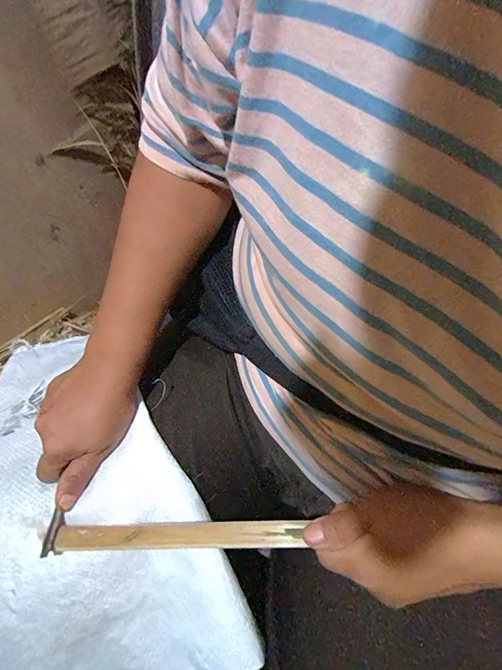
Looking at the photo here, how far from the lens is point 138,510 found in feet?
1.039

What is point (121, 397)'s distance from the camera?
32.0 centimetres

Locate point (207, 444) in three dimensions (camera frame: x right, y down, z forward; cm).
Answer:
(-4.1, 10.3, 34.0)

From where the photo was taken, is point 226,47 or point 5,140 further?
point 5,140

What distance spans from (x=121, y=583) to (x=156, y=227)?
0.999ft

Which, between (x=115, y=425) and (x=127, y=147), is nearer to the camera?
(x=115, y=425)

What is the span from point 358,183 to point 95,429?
27.8cm

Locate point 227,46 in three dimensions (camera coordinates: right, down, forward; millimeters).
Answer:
(-13, -157, 198)

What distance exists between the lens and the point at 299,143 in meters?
0.174

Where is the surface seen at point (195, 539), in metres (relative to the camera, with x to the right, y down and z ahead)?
(-0.043, 0.158, 0.281)

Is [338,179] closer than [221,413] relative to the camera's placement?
Yes

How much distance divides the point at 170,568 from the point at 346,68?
37.3 cm

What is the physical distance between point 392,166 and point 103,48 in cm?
86.6

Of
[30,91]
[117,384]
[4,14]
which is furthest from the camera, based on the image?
[30,91]

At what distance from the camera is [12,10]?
1.934 feet

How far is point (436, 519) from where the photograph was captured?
22.9 centimetres

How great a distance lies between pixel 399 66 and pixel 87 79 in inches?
32.78

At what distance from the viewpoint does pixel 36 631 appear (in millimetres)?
300

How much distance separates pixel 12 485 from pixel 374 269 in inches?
14.24

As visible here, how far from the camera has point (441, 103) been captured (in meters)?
0.135

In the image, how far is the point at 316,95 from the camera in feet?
0.520

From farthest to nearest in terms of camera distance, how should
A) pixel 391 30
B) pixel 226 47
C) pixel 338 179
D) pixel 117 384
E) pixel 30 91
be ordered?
pixel 30 91, pixel 117 384, pixel 226 47, pixel 338 179, pixel 391 30

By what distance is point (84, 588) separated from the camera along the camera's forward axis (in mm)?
305
